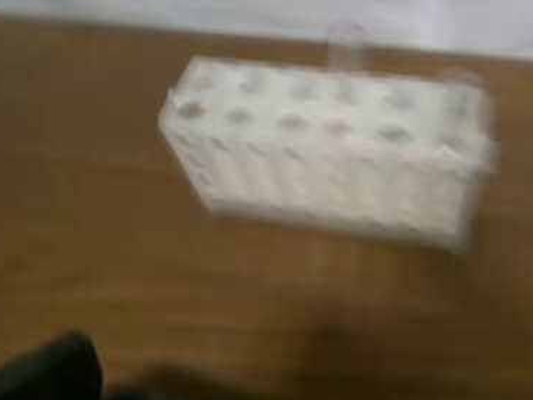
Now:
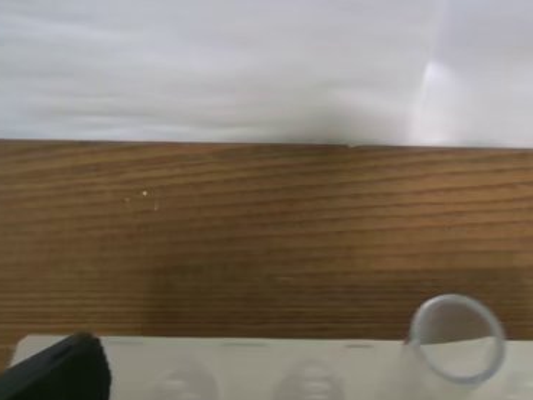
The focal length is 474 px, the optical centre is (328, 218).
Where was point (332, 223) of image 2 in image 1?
hidden
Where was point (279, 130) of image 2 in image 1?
[335, 33]
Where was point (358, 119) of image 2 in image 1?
[383, 27]
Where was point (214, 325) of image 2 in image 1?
hidden
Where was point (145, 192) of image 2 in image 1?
hidden
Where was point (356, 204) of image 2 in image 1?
hidden
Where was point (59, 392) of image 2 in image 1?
on the gripper
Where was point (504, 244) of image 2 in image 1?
hidden
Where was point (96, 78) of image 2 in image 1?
out of view
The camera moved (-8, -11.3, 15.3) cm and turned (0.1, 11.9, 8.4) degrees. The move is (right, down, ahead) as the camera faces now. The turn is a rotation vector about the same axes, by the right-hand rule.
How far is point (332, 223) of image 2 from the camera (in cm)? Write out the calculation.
In image 1: hidden, so can't triangulate
Estimated depth ≈ 25.3 cm
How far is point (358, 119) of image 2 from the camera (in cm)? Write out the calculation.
In image 1: (383, 27)
Lens distortion: small
Without the rotation = (383, 27) rotated by (-0.1, -11.9, -8.4) degrees = (256, 29)
Parallax in x = 256 − 358 = -102 px
Pixels from centre = 256 − 328 = -72 px
Depth = (focal length × move right − pixels from centre × move ahead) / parallax = (474 × (-8) − (-72) × 15.3) / (-102) = (-3792 − (-1101.6)) / (-102) = -2690.4 / (-102) = 26.4 cm
